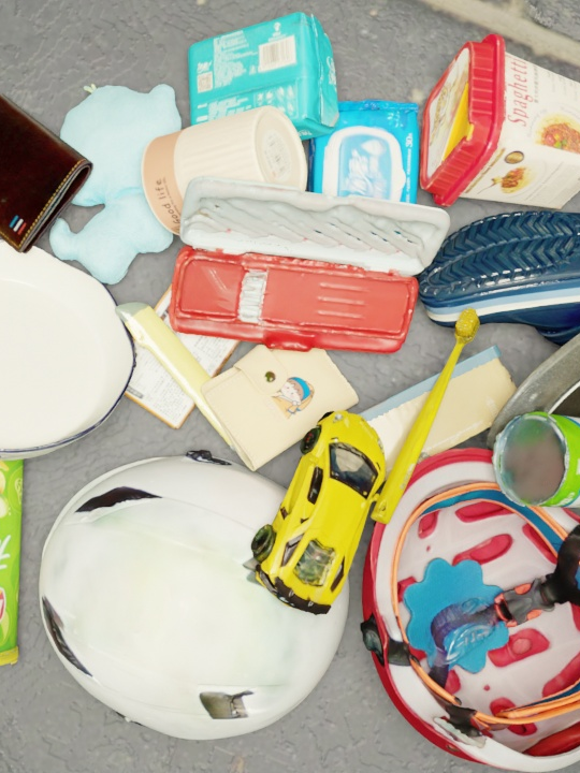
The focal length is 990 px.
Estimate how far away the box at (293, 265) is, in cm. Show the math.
Endpoints: (181, 210), (440, 246)
Physical size ≈ 20.6 cm
Size in pixels = sqrt((440 - 181)^2 + (246 - 210)^2) = 261 px
Distance from the camera = focal length * physical size / size in pixels = 990 * 20.6 / 261 = 78.1 cm
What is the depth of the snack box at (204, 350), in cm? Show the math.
Endpoints: (232, 339), (171, 428)
Physical size ≈ 9.2 cm
Size in pixels = sqrt((232 - 171)^2 + (428 - 339)^2) = 108 px
Distance from the camera = focal length * physical size / size in pixels = 990 * 9.2 / 108 = 84.3 cm
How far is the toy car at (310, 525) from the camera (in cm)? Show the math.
Endpoints: (367, 424), (279, 600)
Physical size ≈ 14.4 cm
Size in pixels = sqrt((367 - 279)^2 + (600 - 424)^2) = 197 px
Distance from the camera = focal length * physical size / size in pixels = 990 * 14.4 / 197 = 72.4 cm
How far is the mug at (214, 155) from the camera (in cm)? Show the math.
Endpoints: (144, 193), (300, 139)
Physical size ≈ 13.3 cm
Size in pixels = sqrt((300 - 144)^2 + (193 - 139)^2) = 165 px
Distance from the camera = focal length * physical size / size in pixels = 990 * 13.3 / 165 = 79.8 cm
